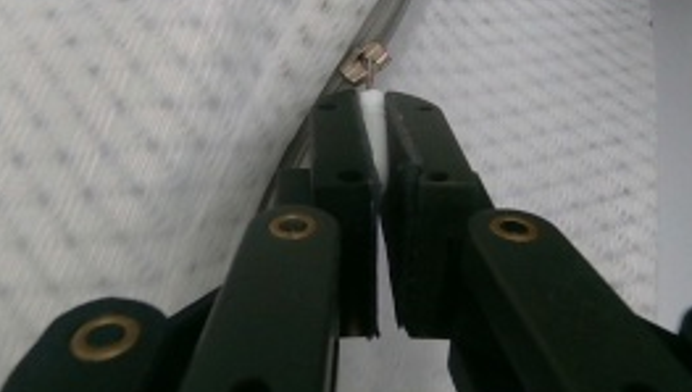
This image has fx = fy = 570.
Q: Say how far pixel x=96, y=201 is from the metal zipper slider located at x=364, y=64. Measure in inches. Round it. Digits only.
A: 3
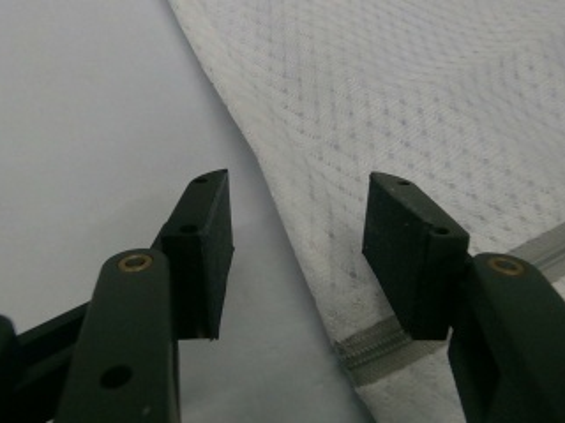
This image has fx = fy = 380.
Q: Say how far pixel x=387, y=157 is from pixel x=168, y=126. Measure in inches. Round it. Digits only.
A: 3
